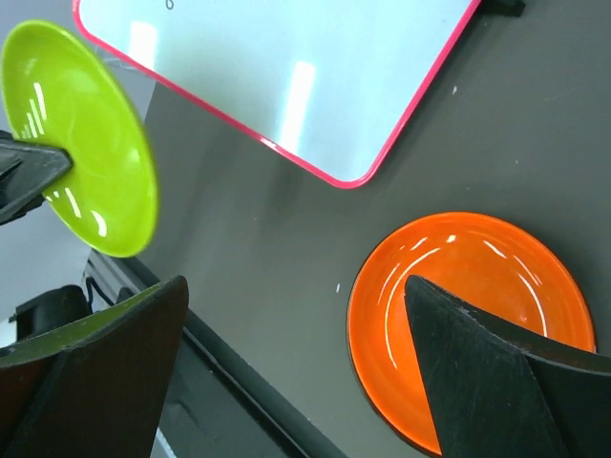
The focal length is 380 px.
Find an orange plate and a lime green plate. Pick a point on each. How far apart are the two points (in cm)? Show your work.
Orange plate: pixel (478, 257), depth ~ 24.0 cm
Lime green plate: pixel (64, 102), depth ~ 24.8 cm
Offset across the image ~ 29.2 cm
Depth offset = 24.8 - 24.0 = 0.8 cm
Total distance = sqrt(offset across the image**2 + depth offset**2) = sqrt(29.2**2 + 0.8**2) = 29.2 cm
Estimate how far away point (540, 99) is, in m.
0.24
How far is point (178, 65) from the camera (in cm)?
31.2
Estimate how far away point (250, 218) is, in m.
0.43
